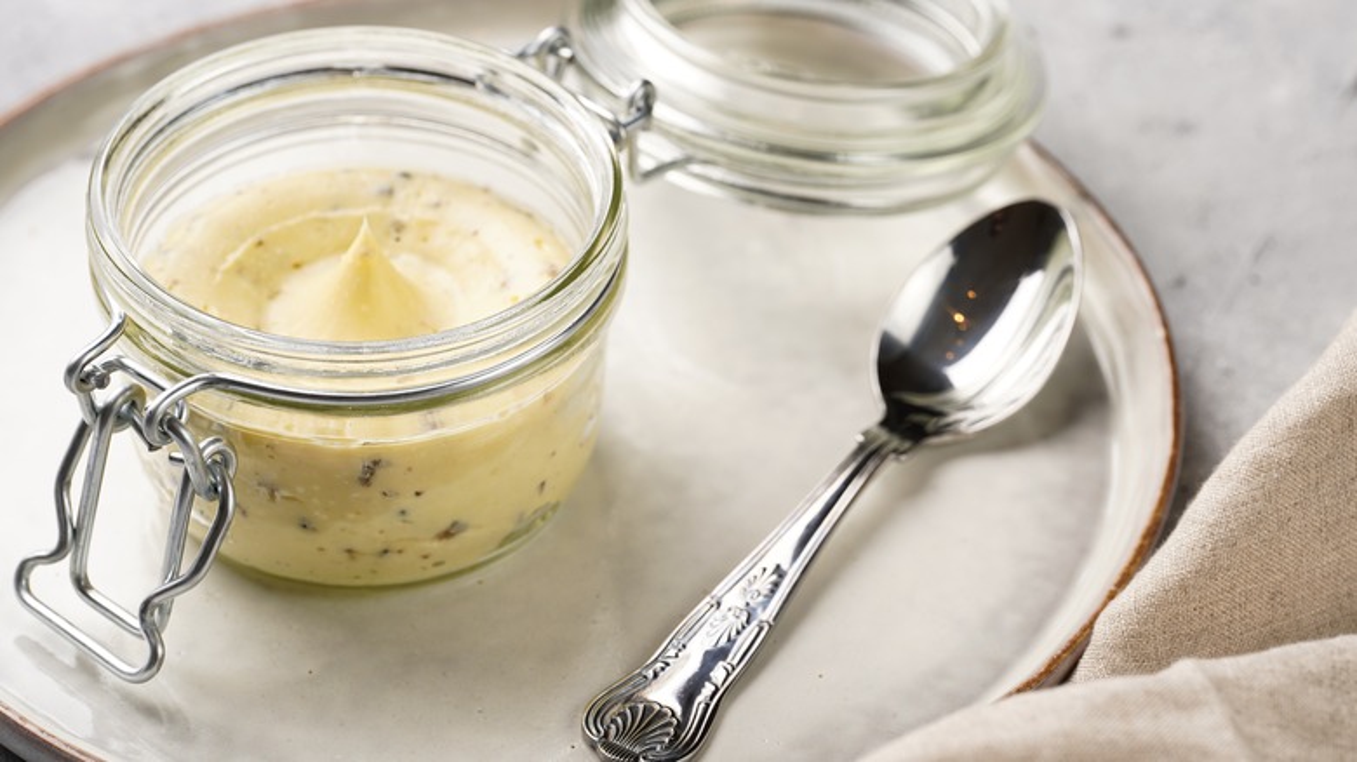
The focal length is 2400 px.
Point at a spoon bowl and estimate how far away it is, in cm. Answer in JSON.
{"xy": [980, 322], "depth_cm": 42.4}
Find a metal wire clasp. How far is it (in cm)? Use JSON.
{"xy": [84, 508], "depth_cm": 34.0}
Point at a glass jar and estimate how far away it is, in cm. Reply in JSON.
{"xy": [371, 404], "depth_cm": 33.7}
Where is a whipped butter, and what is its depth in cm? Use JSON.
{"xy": [383, 296], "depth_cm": 36.0}
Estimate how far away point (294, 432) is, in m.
0.341
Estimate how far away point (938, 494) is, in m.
0.402
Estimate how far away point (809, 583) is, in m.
0.382
